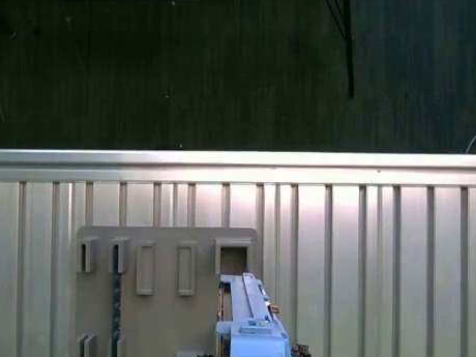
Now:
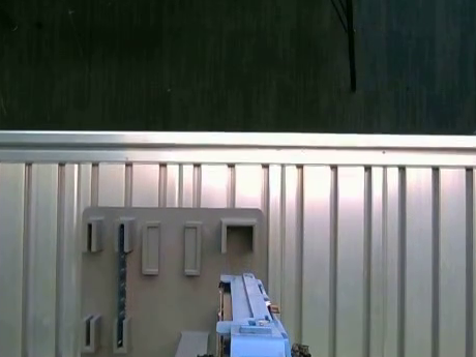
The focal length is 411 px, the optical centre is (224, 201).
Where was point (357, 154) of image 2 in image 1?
[352, 173]
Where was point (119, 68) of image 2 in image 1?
[117, 75]
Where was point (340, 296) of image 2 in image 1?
[335, 315]
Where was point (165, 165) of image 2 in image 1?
[159, 184]
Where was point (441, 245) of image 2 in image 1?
[436, 264]
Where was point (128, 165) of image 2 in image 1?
[123, 184]
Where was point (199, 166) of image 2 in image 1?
[193, 185]
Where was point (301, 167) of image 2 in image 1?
[296, 186]
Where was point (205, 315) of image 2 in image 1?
[199, 333]
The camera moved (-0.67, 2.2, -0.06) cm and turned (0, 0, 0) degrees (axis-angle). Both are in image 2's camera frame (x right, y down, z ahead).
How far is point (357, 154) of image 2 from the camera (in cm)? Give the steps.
In image 1: (352, 173)
Lens distortion: small
With the camera's turn undone = (352, 173) rotated by (0, 0, 0) degrees = (352, 173)
Parallax in y = 173 - 154 = 19 px
Pixels from centre = 173 - 201 = -28 px
Depth = (focal length × move down - pixels from centre × move ahead) / parallax = (411 × 2.2 - (-28) × (-0.06)) / 19 = (904.2 - 1.68) / 19 = 902.52 / 19 = 47.5 cm
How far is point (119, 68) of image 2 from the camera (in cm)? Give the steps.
In image 1: (117, 75)
Lens distortion: small
With the camera's turn undone = (117, 75) rotated by (0, 0, 0) degrees = (117, 75)
Parallax in y = 75 - 68 = 7 px, too small to triangulate
Depth by eye ≈ 130.6 cm
